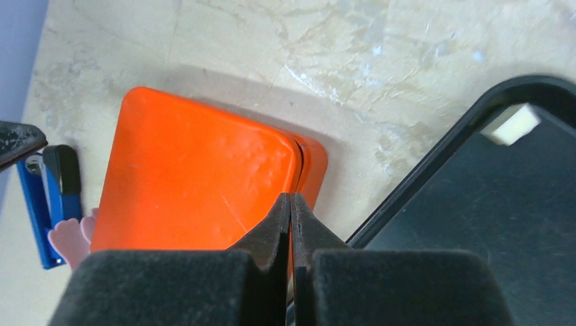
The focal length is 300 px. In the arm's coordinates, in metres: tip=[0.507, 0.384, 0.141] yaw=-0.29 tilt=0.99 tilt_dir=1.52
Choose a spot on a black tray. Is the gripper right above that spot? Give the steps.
Black tray: pixel (483, 200)
Spot straight below the gripper: (338, 191)
Offset right in the image ≈ 0.112 m
Offset up in the image ≈ -0.006 m
Image right, in the arm's axes = (cos(yaw), sin(yaw)) = (cos(-0.29), sin(-0.29)) = (0.958, -0.286)
Image up, in the arm's axes = (-sin(yaw), cos(yaw)) = (0.286, 0.958)
Move = offset right × image right + offset up × image up = 0.112 × (0.958, -0.286) + (-0.006) × (0.286, 0.958) = (0.106, -0.038) m
Target = tip + move = (0.507, 0.384) + (0.106, -0.038) = (0.613, 0.346) m
Distance to move = √(0.106² + (-0.038)²) = 0.113 m
Lined up (within 0.02 m)? 0.113 ≥ 0.02, so no
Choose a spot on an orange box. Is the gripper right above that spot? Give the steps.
Orange box: pixel (202, 166)
Spot straight below the gripper: (338, 191)
Offset right in the image ≈ -0.095 m
Offset up in the image ≈ 0.021 m
Image right, in the arm's axes = (cos(yaw), sin(yaw)) = (cos(-0.29), sin(-0.29)) = (0.958, -0.286)
Image up, in the arm's axes = (-sin(yaw), cos(yaw)) = (0.286, 0.958)
Move = offset right × image right + offset up × image up = -0.095 × (0.958, -0.286) + 0.021 × (0.286, 0.958) = (-0.085, 0.047) m
Target = tip + move = (0.507, 0.384) + (-0.085, 0.047) = (0.422, 0.431) m
Distance to move = √((-0.085)² + 0.047²) = 0.097 m
Lined up (within 0.02 m)? 0.097 ≥ 0.02, so no
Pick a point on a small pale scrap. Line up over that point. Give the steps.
Small pale scrap: pixel (517, 121)
Spot straight below the gripper: (338, 191)
Offset right in the image ≈ 0.127 m
Offset up in the image ≈ 0.048 m
Image right, in the arm's axes = (cos(yaw), sin(yaw)) = (cos(-0.29), sin(-0.29)) = (0.958, -0.286)
Image up, in the arm's axes = (-sin(yaw), cos(yaw)) = (0.286, 0.958)
Move = offset right × image right + offset up × image up = 0.127 × (0.958, -0.286) + 0.048 × (0.286, 0.958) = (0.135, 0.010) m
Target = tip + move = (0.507, 0.384) + (0.135, 0.010) = (0.642, 0.394) m
Distance to move = √(0.135² + 0.010²) = 0.135 m
Lined up before moving (within 0.02 m)? 0.135 ≥ 0.02, so no
